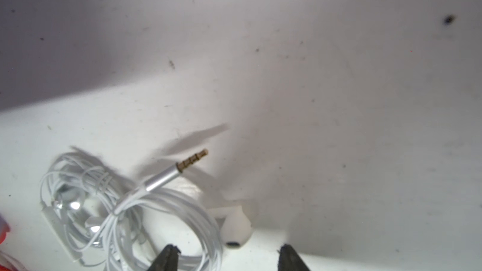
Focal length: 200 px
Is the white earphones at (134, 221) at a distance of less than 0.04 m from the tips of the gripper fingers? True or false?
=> false
